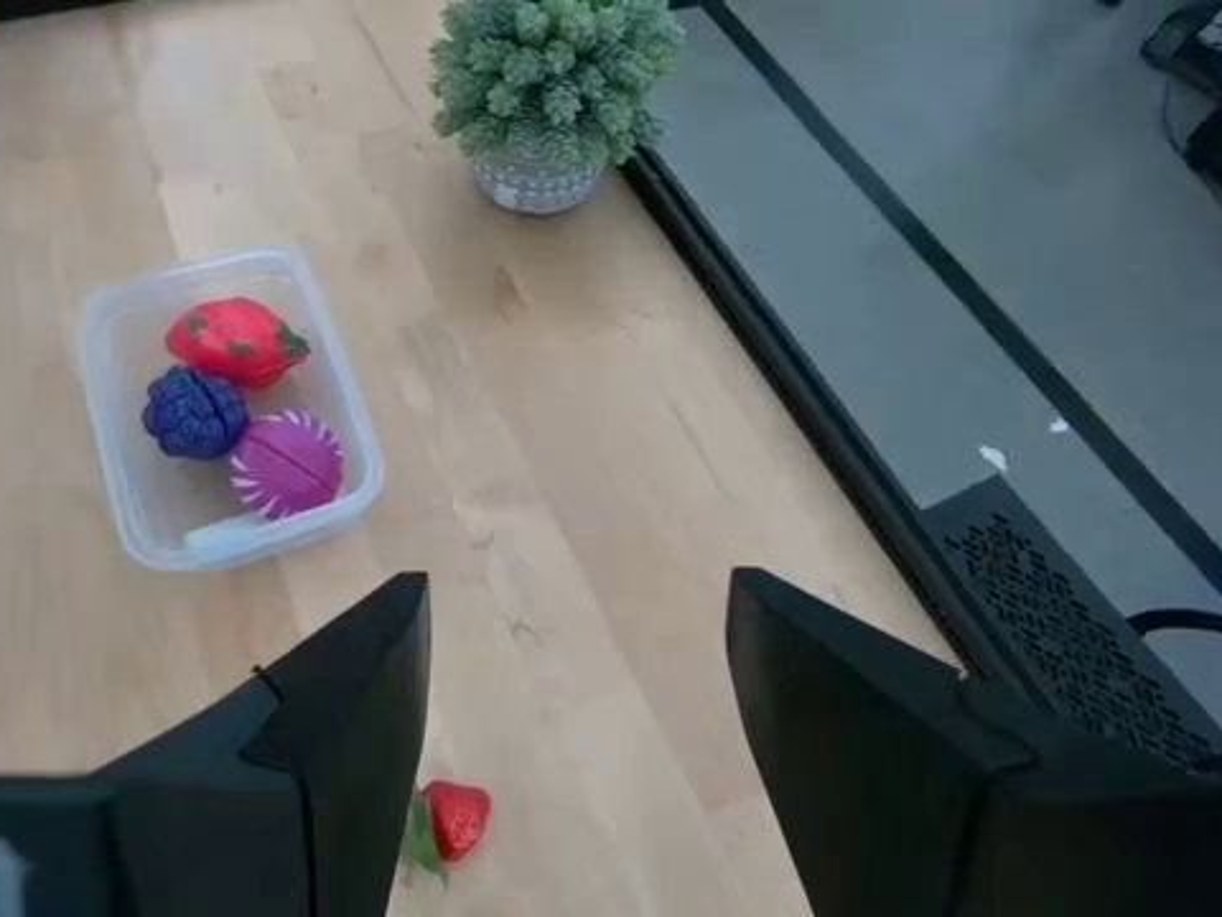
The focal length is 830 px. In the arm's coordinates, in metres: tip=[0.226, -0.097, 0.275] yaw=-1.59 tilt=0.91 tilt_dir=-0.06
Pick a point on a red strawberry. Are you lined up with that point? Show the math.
Red strawberry: pixel (456, 801)
Going straight down, the gripper lands at: (487, 857)
Offset right in the image ≈ -0.014 m
Offset up in the image ≈ 0.019 m
Image right, in the arm's axes = (cos(yaw), sin(yaw)) = (cos(-1.59), sin(-1.59)) = (-0.019, -1.000)
Image up, in the arm's axes = (-sin(yaw), cos(yaw)) = (1.000, -0.019)
Move = offset right * image right + offset up * image up = -0.014 * (-0.019, -1.000) + 0.019 * (1.000, -0.019) = (0.019, 0.014) m
Target = tip + move = (0.226, -0.097) + (0.019, 0.014) = (0.245, -0.083) m
Distance to move = sqrt(0.019^2 + 0.014^2) = 0.024 m
Lined up (within 0.02 m)? 0.024 >= 0.02, so no
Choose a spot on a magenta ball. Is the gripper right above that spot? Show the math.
Magenta ball: pixel (286, 457)
Going straight down, the gripper lands at: (487, 857)
Offset right in the image ≈ -0.099 m
Offset up in the image ≈ 0.168 m
Image right, in the arm's axes = (cos(yaw), sin(yaw)) = (cos(-1.59), sin(-1.59)) = (-0.019, -1.000)
Image up, in the arm's axes = (-sin(yaw), cos(yaw)) = (1.000, -0.019)
Move = offset right * image right + offset up * image up = -0.099 * (-0.019, -1.000) + 0.168 * (1.000, -0.019) = (0.170, 0.096) m
Target = tip + move = (0.226, -0.097) + (0.170, 0.096) = (0.396, -0.001) m
Distance to move = sqrt(0.170^2 + 0.096^2) = 0.195 m
Lined up (within 0.02 m)? 0.195 >= 0.02, so no
